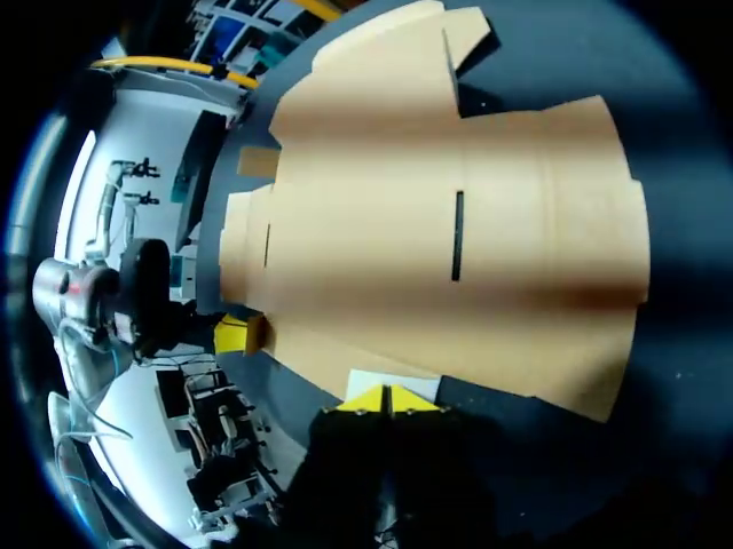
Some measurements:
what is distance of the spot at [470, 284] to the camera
10.4 centimeters
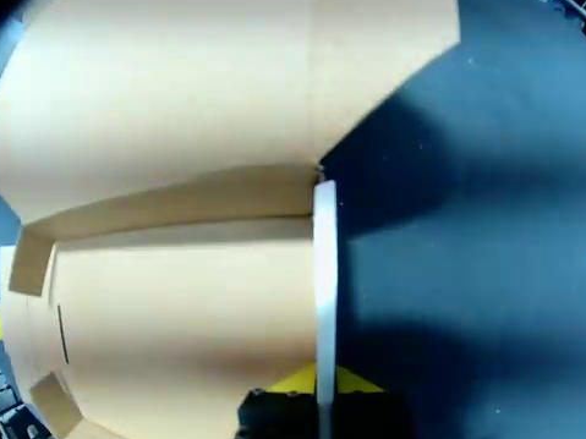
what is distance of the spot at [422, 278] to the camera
9.7 centimeters
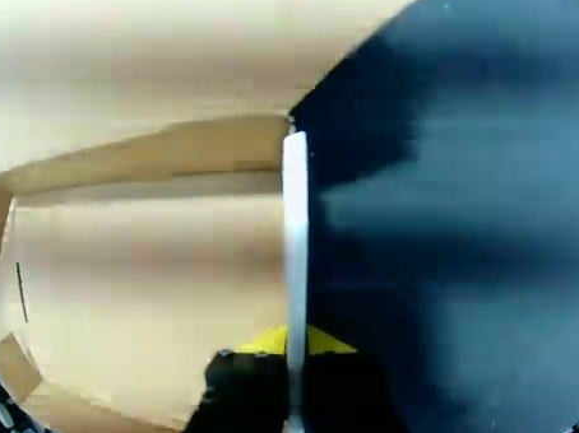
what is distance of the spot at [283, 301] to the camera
10.4 centimeters
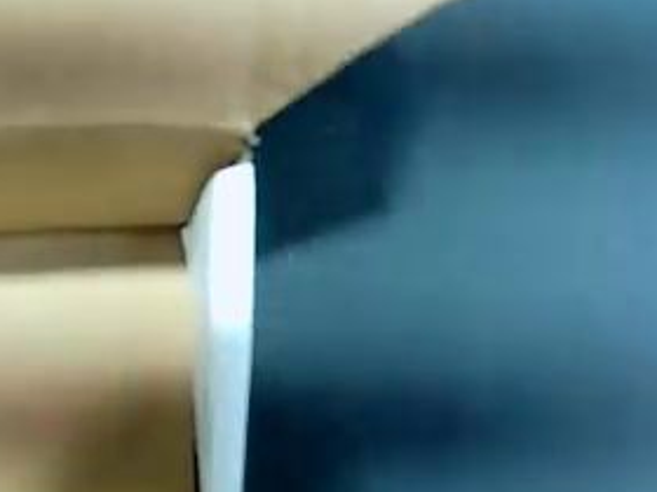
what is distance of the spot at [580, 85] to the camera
19.0 centimeters
